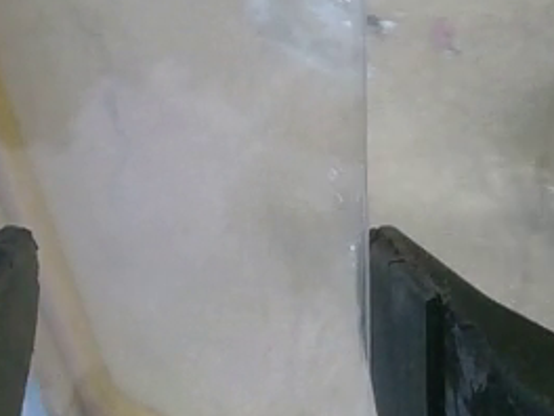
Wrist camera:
Compare the depth of the spot at (531,57) and the spot at (139,192). Which is farther?
Answer:
The spot at (139,192).
Compare the depth of the spot at (248,80) and the spot at (401,30). Which is farther?
Answer:
The spot at (248,80).
does the spot at (284,11) sit further than 7.2 cm away from the lens
Answer:
Yes.
How far back from the lens is the spot at (336,32)?
Answer:
About 16.7 cm.
Please verify whether the lens is less than 20 cm from the spot at (391,34).
Answer:
Yes.
